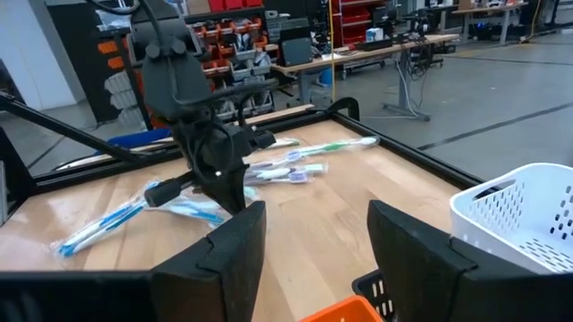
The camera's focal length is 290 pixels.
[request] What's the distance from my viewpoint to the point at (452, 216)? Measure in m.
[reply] 0.267 meters or so.
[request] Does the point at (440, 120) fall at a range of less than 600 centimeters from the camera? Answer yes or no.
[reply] Yes.
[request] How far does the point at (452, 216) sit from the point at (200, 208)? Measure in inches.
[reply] Around 13.5 inches, point to point.
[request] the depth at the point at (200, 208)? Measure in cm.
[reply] Estimated at 45.2 centimeters.
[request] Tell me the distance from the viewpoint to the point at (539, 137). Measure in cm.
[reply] About 222.6 centimeters from the camera.
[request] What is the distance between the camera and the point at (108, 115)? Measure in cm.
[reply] The point at (108, 115) sits about 372.3 centimeters away.
